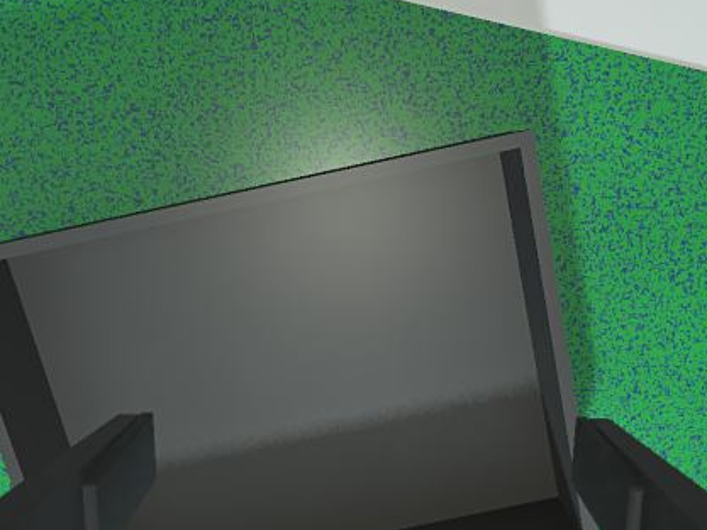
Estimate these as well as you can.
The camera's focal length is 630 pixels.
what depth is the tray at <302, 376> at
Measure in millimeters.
294 millimeters

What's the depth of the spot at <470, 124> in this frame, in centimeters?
27.5 centimeters

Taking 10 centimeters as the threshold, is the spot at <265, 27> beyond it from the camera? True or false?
true

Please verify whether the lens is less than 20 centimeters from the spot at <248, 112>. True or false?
false

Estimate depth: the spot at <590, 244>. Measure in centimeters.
28.4 centimeters

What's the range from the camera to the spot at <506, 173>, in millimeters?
269 millimeters

